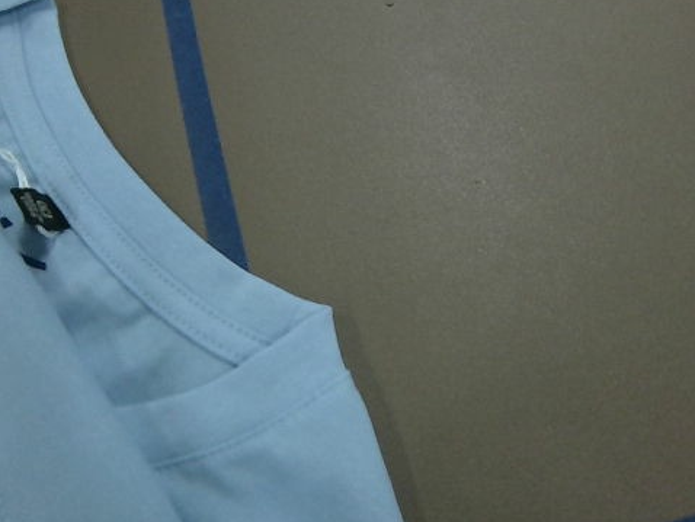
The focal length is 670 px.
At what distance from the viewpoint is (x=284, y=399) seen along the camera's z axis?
0.18 m

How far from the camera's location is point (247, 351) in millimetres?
188

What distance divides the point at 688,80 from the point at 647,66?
0.045ft

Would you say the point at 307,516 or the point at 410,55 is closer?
the point at 307,516

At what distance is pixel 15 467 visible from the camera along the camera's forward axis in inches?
6.73

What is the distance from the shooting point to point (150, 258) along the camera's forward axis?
0.20m

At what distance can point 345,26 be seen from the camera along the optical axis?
0.776 ft

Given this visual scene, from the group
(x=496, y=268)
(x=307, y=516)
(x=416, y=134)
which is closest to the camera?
(x=307, y=516)

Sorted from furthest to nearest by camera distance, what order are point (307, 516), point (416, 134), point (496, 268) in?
point (416, 134), point (496, 268), point (307, 516)

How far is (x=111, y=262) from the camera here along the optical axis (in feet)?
0.66

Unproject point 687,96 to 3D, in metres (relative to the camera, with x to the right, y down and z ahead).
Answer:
(0.110, -0.053, 0.216)

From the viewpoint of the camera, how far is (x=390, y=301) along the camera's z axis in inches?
7.58

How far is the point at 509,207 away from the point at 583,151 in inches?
1.23

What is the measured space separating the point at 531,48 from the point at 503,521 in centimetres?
15.2

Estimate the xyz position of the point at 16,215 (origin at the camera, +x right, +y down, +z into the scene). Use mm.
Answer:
(-104, -14, 210)

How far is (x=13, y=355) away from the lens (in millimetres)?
182

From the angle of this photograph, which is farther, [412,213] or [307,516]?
[412,213]

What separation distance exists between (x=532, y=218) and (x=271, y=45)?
109 mm

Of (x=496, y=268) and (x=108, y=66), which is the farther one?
(x=108, y=66)

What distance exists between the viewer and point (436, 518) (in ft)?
0.55

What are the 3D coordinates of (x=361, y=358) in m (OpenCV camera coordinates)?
(0.004, 0.027, 0.186)

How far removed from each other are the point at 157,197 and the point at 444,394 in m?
0.11

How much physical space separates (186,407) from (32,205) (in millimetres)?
78
